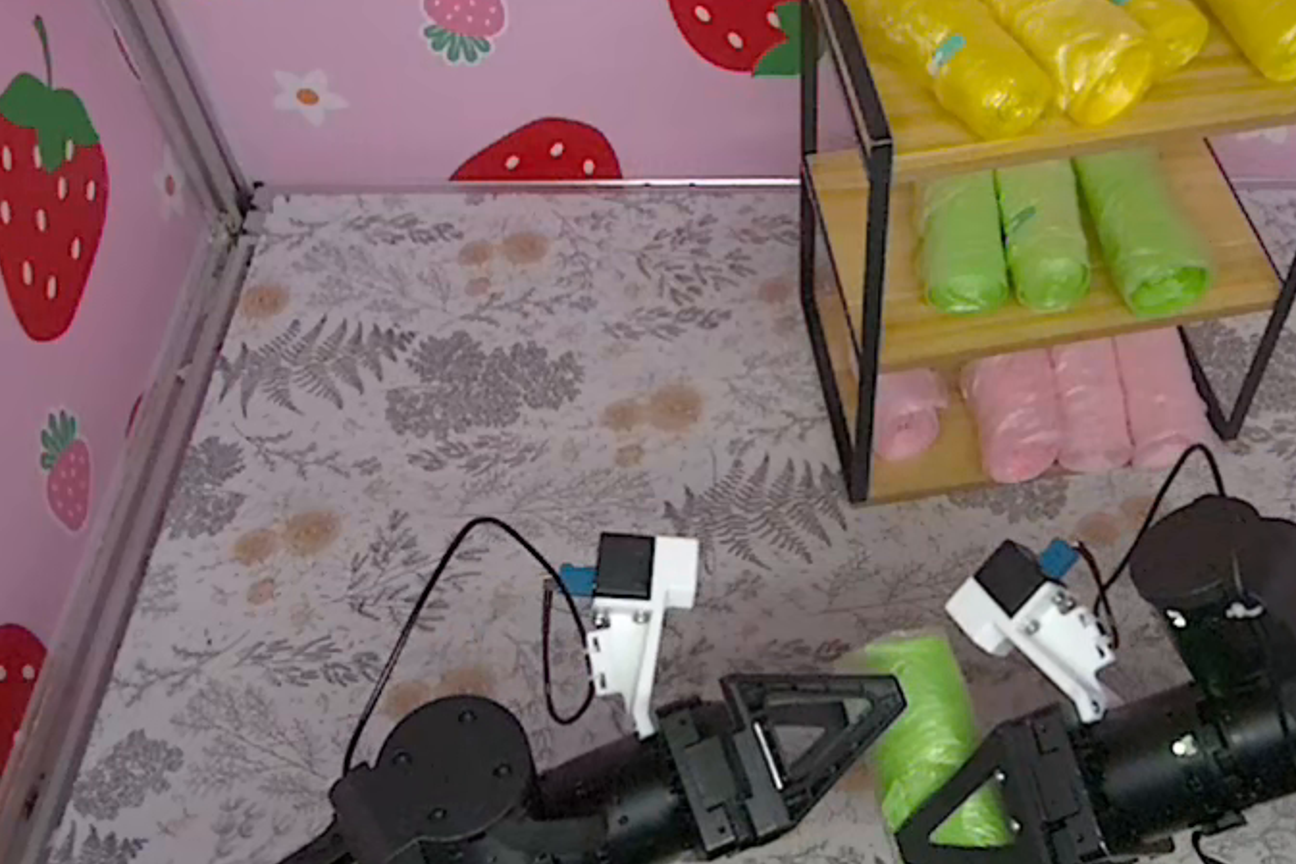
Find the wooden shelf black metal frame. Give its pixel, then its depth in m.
(1067, 304), 0.914 m
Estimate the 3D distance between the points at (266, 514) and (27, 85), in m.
0.342
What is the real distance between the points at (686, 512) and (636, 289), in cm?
22.4
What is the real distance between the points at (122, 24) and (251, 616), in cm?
47.2
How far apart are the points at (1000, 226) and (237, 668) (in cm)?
59.6
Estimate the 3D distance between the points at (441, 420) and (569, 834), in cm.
55.9
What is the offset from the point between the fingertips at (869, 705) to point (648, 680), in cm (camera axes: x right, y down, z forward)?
-9.7, -2.1, -3.7
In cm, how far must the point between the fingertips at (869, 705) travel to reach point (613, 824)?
13.0
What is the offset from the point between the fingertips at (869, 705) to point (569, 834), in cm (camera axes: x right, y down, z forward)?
-12.5, 3.4, -6.9
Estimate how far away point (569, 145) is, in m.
1.238
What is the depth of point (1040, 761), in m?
0.600
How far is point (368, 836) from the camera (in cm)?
50.1
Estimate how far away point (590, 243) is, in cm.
119.9
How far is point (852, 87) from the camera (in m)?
0.786
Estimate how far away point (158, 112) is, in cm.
116.4
